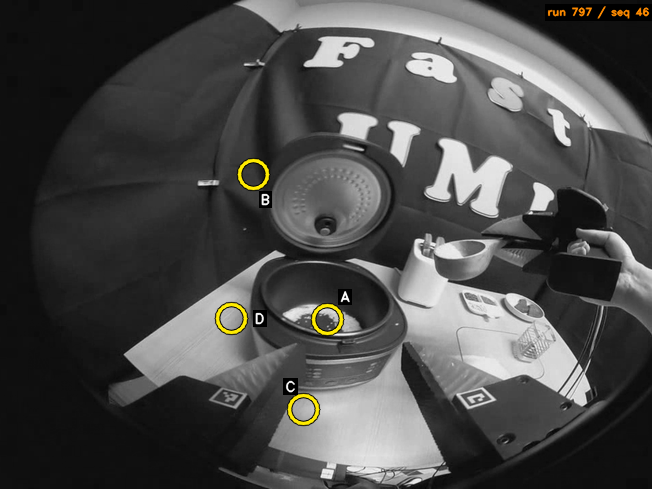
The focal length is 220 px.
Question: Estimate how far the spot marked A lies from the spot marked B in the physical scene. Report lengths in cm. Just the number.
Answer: 73.9

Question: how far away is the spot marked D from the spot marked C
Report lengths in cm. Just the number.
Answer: 25.9

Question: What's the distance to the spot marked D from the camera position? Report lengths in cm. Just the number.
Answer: 41.0

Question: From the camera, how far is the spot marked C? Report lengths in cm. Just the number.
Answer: 24.0

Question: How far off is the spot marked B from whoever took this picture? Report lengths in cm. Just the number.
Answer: 84.9

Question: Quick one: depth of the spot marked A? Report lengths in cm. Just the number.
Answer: 40.8

